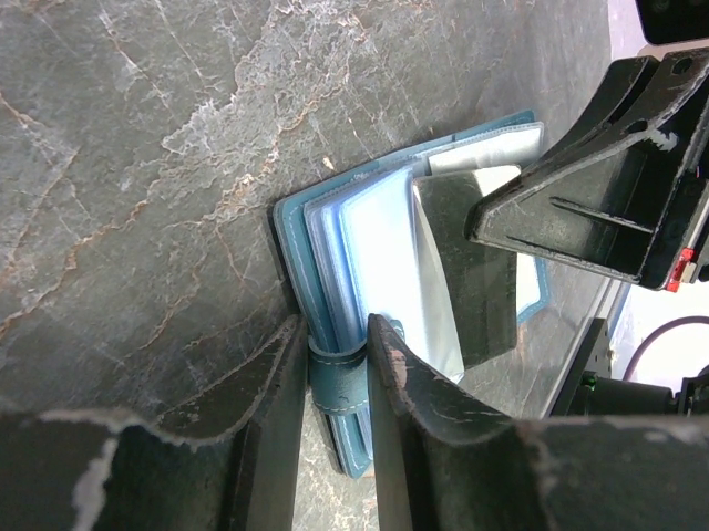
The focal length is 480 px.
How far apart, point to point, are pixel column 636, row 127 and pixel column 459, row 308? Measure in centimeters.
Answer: approximately 10.7 cm
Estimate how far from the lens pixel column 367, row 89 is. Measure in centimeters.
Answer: approximately 17.9 cm
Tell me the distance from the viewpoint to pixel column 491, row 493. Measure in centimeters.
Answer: approximately 4.1 cm
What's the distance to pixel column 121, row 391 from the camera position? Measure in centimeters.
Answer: approximately 10.9 cm
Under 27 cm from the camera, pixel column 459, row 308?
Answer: yep
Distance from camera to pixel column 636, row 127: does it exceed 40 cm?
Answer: nope
